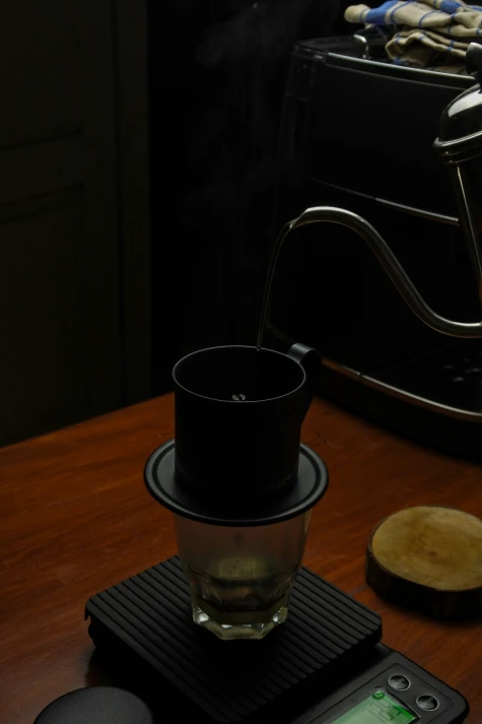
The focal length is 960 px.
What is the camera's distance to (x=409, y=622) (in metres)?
0.84

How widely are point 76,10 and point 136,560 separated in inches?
43.2

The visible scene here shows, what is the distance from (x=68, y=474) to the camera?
1039 mm

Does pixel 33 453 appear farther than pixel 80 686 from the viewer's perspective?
Yes

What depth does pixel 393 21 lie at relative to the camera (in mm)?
1150

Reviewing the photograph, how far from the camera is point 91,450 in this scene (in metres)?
1.09

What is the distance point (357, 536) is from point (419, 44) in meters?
0.57

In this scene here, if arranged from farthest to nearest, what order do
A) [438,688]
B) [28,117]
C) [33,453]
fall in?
1. [28,117]
2. [33,453]
3. [438,688]

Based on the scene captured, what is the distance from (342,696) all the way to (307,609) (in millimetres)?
84

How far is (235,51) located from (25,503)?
108 cm

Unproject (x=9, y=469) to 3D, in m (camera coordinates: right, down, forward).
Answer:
(-0.25, 0.12, 1.05)

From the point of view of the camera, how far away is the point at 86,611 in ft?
2.60

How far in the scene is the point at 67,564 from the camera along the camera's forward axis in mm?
900

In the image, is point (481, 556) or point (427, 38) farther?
point (427, 38)

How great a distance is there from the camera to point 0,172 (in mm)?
1630

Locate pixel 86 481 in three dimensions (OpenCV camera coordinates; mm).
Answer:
(-165, 128, 1027)

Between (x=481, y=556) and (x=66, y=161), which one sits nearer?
(x=481, y=556)

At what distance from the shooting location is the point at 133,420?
115 cm

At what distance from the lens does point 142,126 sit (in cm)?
176

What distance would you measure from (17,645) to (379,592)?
0.32m

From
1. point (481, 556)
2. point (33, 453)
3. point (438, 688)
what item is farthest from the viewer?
point (33, 453)

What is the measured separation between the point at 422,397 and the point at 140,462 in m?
0.33

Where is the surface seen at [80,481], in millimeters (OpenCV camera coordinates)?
(-172, 128, 1027)
